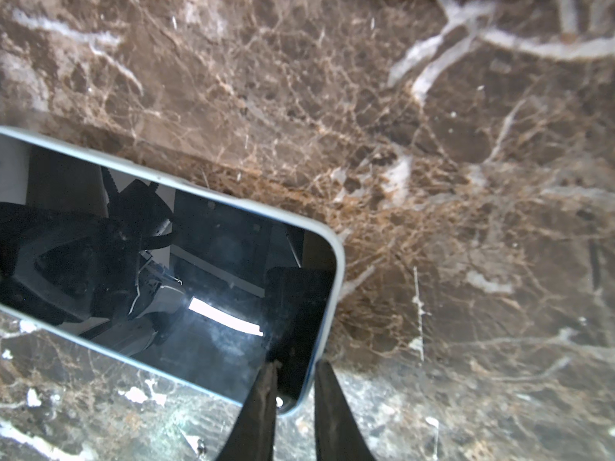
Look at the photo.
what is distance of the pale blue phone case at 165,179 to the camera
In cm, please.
About 9.0 centimeters.
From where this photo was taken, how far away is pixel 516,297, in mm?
About 93 millimeters.
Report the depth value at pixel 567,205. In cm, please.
About 8.7 centimeters.
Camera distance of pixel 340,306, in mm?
About 101 millimeters.
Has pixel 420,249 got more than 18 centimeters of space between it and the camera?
No.
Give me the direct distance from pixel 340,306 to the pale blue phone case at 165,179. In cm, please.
About 7.9 centimeters.
